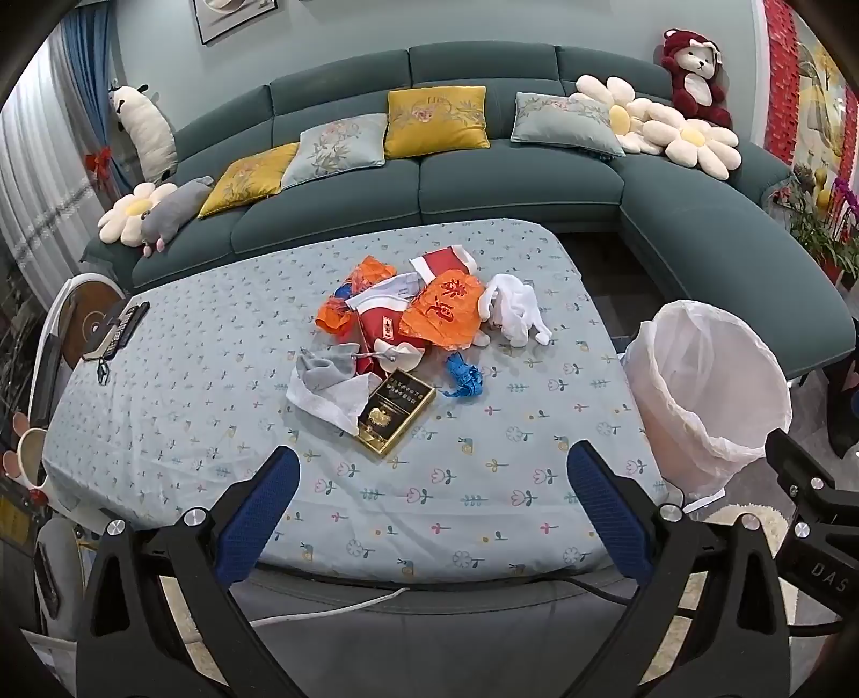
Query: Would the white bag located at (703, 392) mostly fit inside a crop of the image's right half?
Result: yes
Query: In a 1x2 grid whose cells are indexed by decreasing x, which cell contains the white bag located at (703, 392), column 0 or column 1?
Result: column 0
